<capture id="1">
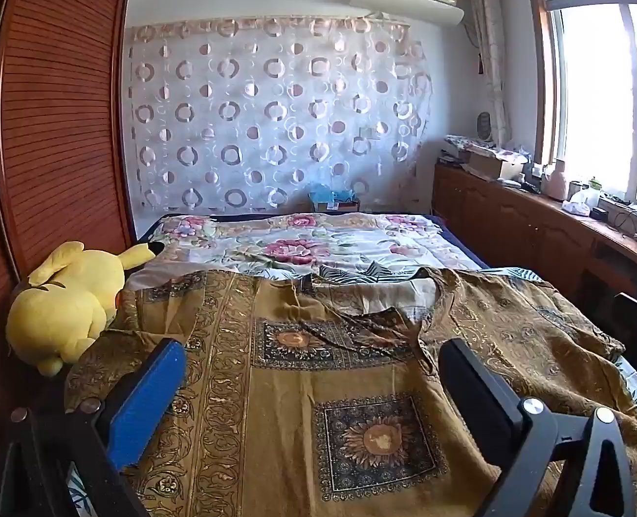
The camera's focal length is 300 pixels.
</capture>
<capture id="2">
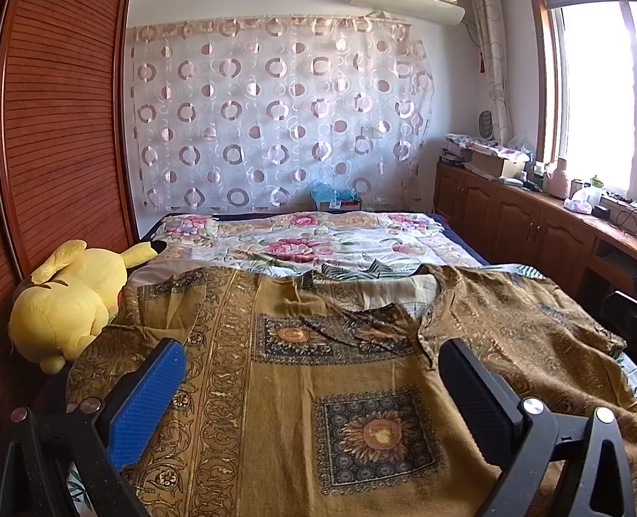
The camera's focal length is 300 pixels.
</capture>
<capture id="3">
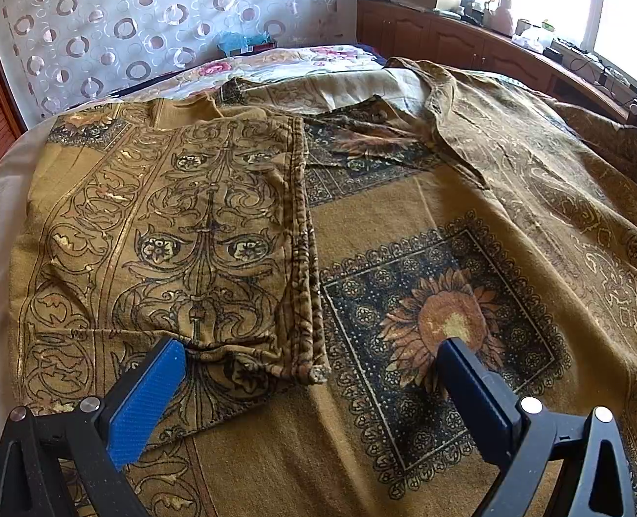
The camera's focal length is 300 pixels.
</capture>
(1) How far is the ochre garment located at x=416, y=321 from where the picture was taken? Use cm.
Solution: about 11.6 cm
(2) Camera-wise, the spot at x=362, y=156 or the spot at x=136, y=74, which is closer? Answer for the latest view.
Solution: the spot at x=362, y=156
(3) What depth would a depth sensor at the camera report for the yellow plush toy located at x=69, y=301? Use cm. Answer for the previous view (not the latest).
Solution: about 44.5 cm
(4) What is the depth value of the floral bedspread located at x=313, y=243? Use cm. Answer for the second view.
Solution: about 124.1 cm
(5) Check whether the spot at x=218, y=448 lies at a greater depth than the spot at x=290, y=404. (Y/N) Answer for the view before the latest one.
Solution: N
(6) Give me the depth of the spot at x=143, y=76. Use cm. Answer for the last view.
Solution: about 134.8 cm
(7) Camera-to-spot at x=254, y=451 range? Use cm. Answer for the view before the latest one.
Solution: about 19.6 cm
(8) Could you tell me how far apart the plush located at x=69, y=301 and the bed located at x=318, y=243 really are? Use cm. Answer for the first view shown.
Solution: about 95.2 cm
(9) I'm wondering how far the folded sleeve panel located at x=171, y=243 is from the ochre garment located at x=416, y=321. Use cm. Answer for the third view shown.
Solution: about 11.1 cm
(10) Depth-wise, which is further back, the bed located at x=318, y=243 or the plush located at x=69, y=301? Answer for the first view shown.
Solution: the bed
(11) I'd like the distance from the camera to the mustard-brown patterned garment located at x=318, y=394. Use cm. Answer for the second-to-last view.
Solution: about 25.3 cm
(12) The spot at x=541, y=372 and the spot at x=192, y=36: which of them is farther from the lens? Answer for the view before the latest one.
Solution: the spot at x=192, y=36
